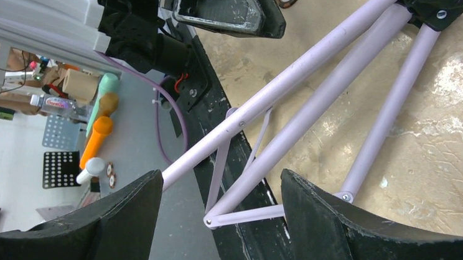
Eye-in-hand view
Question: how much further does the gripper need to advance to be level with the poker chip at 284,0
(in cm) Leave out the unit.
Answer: 28.6

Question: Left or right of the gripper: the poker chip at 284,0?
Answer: right

